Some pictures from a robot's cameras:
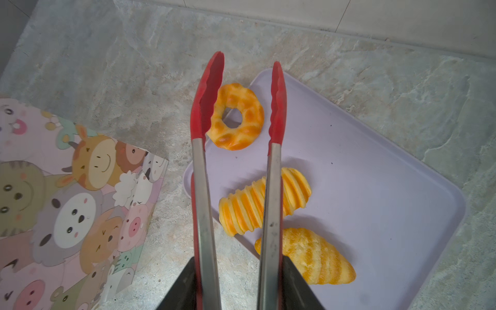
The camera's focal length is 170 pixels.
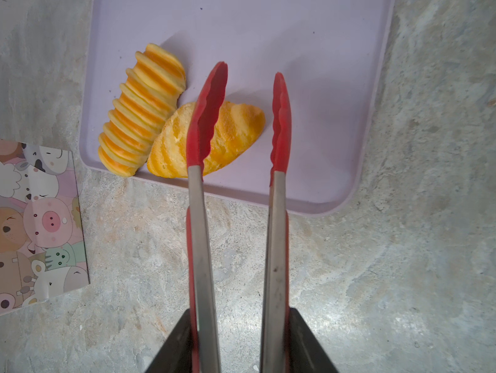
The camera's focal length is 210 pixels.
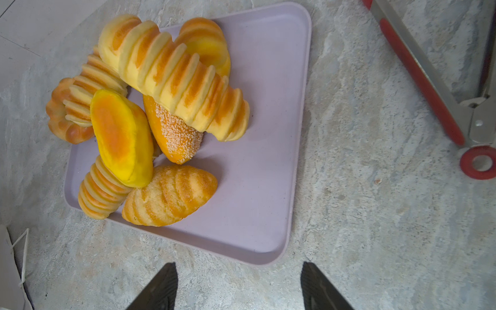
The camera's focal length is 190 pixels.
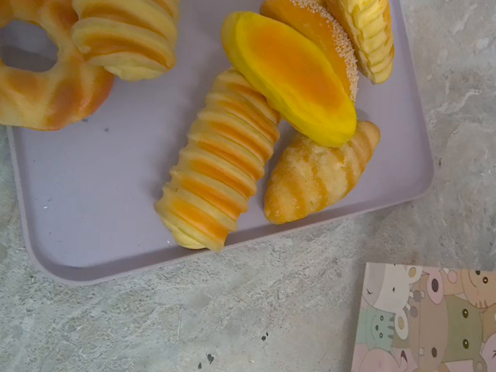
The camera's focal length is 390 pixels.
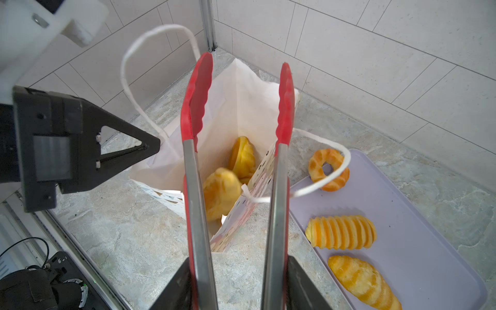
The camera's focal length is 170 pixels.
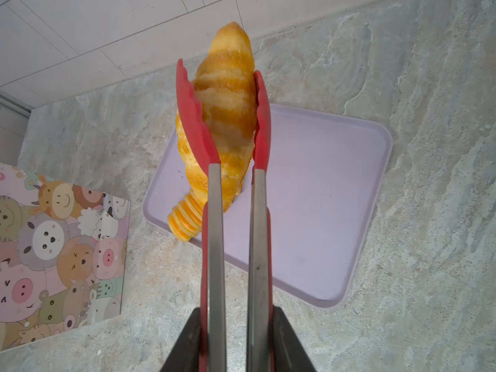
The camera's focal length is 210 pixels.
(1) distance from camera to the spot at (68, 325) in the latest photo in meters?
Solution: 0.281 meters
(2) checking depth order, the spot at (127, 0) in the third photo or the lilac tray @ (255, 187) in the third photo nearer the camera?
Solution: the lilac tray @ (255, 187) in the third photo
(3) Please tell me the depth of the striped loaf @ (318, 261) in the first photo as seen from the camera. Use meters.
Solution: 0.232 meters
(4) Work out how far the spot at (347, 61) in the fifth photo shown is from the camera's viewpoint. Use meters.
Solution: 0.464 meters
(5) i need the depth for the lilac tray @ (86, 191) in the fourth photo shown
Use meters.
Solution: 0.304 meters
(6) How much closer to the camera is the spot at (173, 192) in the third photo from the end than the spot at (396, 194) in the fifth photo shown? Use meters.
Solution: 0.146 meters
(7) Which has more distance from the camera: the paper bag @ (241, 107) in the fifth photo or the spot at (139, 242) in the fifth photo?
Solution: the spot at (139, 242) in the fifth photo
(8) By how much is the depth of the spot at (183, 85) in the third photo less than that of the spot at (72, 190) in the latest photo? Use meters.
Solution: 0.149 meters
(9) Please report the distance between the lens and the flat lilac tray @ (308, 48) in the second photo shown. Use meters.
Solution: 0.200 meters
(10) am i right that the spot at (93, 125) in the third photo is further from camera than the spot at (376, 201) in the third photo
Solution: yes
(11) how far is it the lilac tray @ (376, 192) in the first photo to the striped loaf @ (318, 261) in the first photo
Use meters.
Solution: 0.148 meters
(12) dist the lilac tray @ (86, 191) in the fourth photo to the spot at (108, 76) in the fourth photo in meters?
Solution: 0.078 meters
